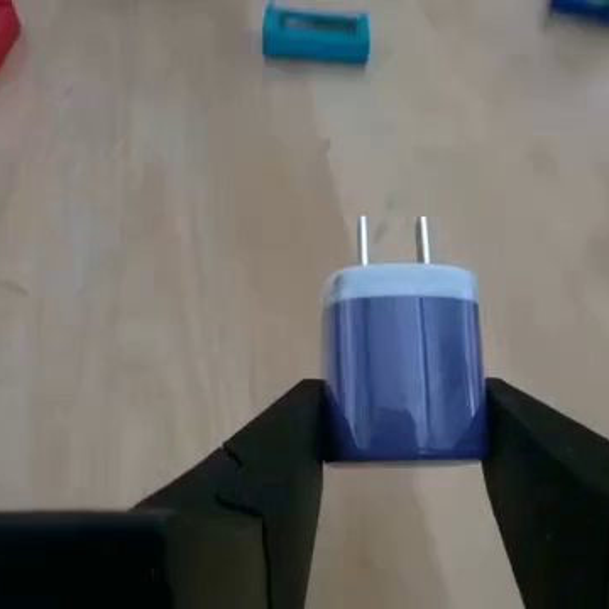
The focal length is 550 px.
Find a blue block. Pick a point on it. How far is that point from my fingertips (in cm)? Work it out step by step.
Where the fingertips would meet: at (399, 398), depth ≈ 10.9 cm
Blue block: at (307, 34), depth ≈ 31.6 cm
Forward = object depth - fingertip depth = 31.6 - 10.9 = 20.7 cm
Right of the fingertips ≈ -3.4 cm
Down from the fingertips ≈ -17.5 cm
Straight-line distance = sqrt(forward^2 + right^2 + down^2) = sqrt(20.7^2 + (-3.4)^2 + (-17.5)^2) = 27.3 cm
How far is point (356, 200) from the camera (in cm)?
25.4
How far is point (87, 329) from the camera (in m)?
0.197
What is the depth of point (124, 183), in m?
0.244
